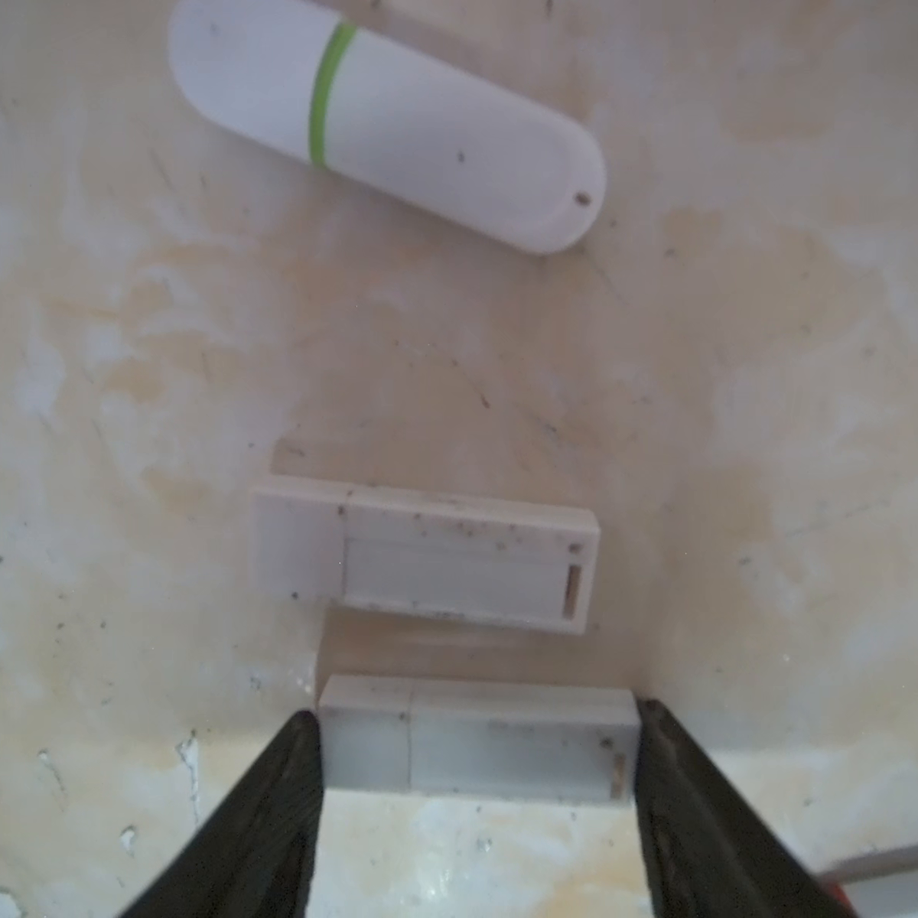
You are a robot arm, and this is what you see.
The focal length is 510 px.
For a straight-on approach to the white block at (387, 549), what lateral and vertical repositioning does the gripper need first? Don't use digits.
Left one centimetre / up four centimetres.

